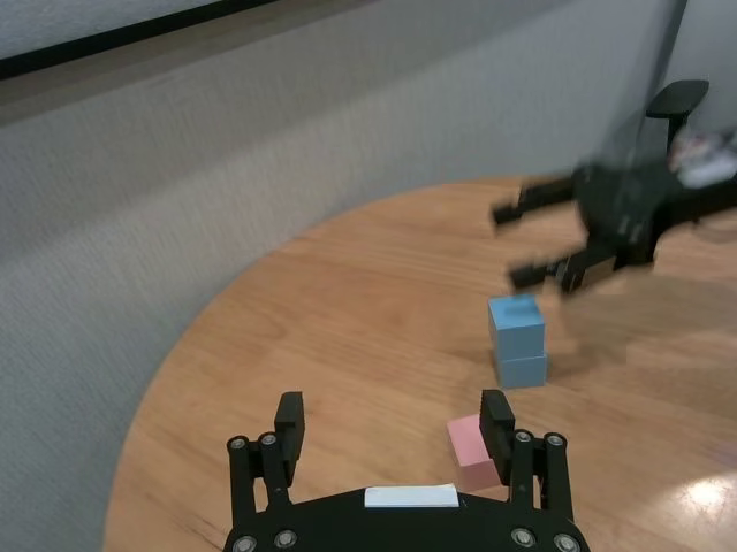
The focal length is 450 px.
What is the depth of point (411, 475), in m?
0.278
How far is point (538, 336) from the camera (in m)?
0.282
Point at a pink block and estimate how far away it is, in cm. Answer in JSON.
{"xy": [477, 470], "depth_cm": 25.0}
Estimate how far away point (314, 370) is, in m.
0.361
